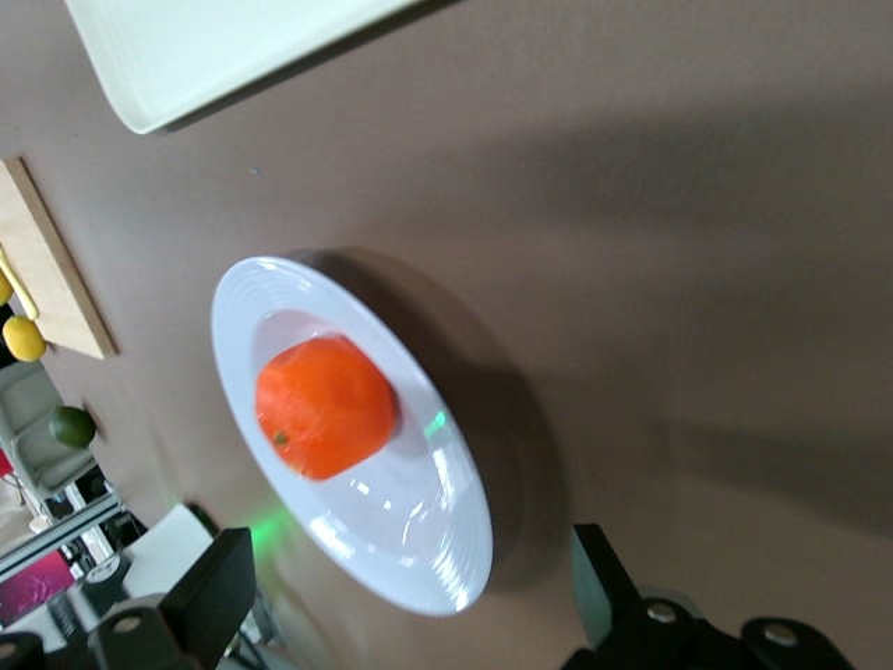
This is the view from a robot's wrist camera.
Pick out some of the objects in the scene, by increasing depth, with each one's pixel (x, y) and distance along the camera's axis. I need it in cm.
- orange persimmon: [323, 405]; 25.8 cm
- white oval plate: [410, 522]; 30.8 cm
- white rectangular tray: [156, 63]; 31.0 cm
- wooden cutting board: [31, 242]; 62.6 cm
- yellow lemon: [23, 337]; 90.6 cm
- green avocado: [71, 426]; 96.4 cm

